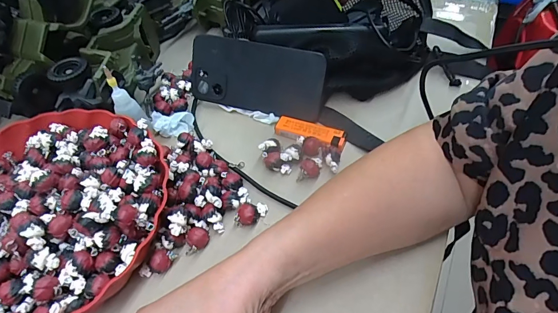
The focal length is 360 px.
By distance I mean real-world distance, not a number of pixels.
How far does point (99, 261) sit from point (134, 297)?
4.7 centimetres

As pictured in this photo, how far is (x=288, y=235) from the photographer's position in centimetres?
25.6

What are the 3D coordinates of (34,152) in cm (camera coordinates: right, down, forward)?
(-25.3, -0.4, 37.6)

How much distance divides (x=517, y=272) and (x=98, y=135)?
36.8cm

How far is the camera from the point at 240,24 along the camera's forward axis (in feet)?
1.55

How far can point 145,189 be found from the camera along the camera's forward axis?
324 mm

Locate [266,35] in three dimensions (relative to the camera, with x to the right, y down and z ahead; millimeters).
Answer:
(-14, -139, 418)

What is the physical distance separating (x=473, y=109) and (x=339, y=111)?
0.17 meters

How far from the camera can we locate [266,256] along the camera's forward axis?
245 millimetres

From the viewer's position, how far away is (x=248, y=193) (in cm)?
37.1

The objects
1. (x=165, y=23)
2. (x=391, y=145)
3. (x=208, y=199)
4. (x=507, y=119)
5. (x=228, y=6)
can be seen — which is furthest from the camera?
(x=165, y=23)

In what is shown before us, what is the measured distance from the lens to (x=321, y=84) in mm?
404

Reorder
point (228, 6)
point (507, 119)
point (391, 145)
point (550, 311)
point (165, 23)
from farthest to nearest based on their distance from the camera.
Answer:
point (165, 23), point (228, 6), point (391, 145), point (507, 119), point (550, 311)

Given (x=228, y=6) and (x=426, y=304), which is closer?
(x=426, y=304)

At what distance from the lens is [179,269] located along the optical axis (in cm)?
33.5

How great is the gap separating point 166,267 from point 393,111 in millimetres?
301

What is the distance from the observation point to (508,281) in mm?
215

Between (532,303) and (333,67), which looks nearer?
(532,303)

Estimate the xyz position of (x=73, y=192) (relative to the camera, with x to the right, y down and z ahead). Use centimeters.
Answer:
(-18.6, 3.3, 32.9)

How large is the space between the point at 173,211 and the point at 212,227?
0.04 metres

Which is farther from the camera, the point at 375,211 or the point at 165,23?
the point at 165,23

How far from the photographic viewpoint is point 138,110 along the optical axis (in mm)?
418

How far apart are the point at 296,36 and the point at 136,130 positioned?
203 millimetres
